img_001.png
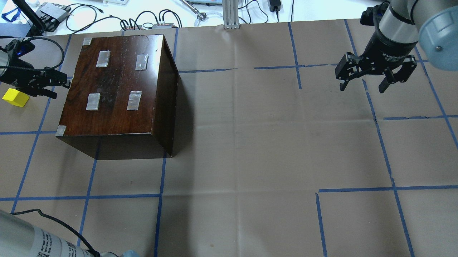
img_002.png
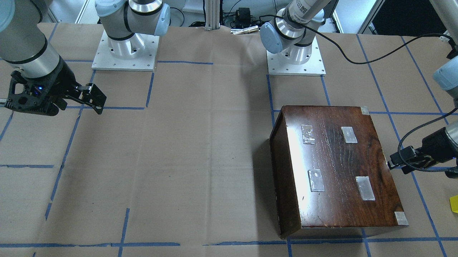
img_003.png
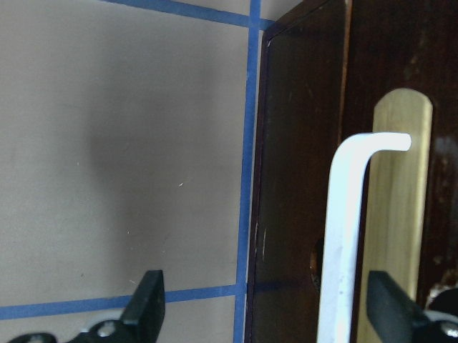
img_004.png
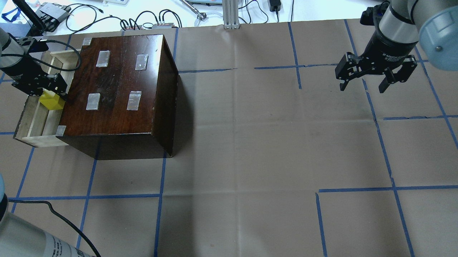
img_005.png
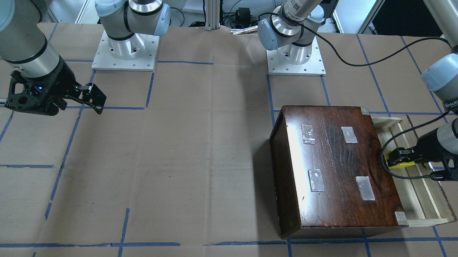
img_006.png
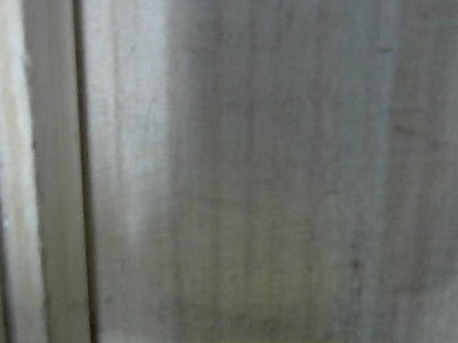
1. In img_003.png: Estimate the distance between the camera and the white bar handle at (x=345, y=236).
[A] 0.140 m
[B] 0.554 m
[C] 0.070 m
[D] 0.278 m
A
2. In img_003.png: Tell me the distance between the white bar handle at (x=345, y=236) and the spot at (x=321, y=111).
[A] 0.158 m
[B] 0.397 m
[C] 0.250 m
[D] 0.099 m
D
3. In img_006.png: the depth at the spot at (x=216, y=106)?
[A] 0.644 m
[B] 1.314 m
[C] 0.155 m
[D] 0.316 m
C
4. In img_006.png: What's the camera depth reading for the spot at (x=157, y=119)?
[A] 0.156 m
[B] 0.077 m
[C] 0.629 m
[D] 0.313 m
A
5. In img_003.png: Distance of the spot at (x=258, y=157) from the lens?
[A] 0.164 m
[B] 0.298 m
B
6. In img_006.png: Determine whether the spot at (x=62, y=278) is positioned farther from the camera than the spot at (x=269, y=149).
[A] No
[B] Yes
A
